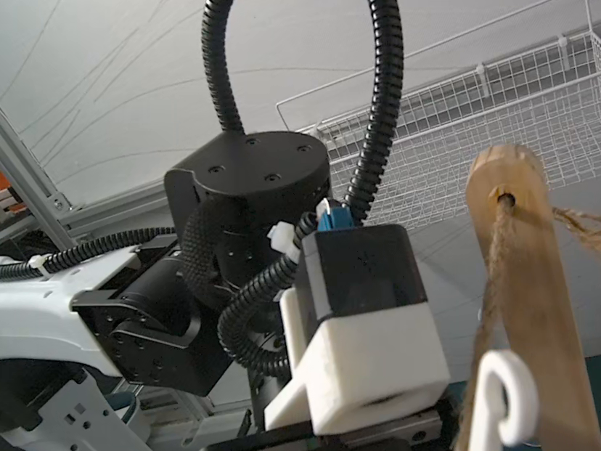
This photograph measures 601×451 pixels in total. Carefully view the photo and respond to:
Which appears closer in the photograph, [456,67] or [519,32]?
[519,32]

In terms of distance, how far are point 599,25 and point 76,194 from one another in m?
0.70

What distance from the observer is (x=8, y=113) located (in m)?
0.74

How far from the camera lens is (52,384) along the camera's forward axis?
0.44 m

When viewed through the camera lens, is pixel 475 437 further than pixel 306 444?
No

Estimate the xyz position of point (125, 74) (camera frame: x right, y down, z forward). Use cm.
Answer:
(-20.2, -17.0, 65.9)

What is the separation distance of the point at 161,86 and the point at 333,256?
55.1cm

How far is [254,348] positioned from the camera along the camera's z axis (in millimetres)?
221

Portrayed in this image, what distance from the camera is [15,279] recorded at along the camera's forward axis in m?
0.37

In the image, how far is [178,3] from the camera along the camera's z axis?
597 mm

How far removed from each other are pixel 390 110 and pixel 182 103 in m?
0.53

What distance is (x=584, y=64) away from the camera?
1.532 feet

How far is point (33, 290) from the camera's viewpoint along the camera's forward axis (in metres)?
0.35

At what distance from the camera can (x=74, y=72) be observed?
2.227 ft

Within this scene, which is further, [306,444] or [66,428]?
[66,428]

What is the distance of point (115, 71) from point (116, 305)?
437mm

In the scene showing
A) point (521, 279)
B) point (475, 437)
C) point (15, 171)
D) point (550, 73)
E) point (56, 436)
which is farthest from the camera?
point (15, 171)

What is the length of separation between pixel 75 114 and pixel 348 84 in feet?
1.20

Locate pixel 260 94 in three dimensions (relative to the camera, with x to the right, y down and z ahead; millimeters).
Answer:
(-40, -147, 618)

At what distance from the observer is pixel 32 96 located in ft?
2.35

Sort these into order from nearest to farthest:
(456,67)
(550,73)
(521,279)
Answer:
(521,279) < (550,73) < (456,67)

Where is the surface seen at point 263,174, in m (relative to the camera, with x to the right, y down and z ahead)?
(-0.013, -0.020, 0.218)

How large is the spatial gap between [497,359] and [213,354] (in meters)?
0.21
